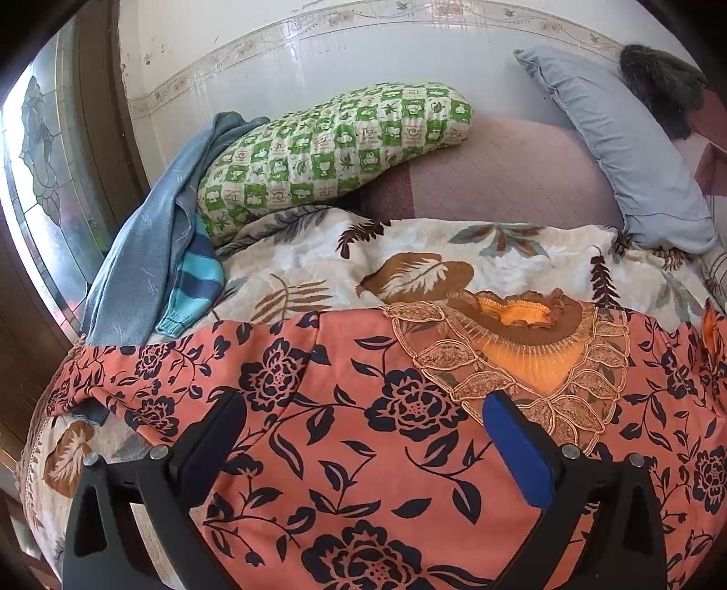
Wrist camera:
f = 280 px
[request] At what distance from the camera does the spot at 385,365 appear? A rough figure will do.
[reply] Approximately 0.23 m.
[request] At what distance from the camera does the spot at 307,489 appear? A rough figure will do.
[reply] Approximately 0.16 m.
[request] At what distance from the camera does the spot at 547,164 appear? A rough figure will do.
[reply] Approximately 0.39 m.
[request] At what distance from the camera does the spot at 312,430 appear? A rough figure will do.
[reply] Approximately 0.19 m.
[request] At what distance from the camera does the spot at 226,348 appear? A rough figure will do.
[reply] Approximately 0.25 m.
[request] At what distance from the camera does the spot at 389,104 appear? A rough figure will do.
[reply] Approximately 0.36 m.
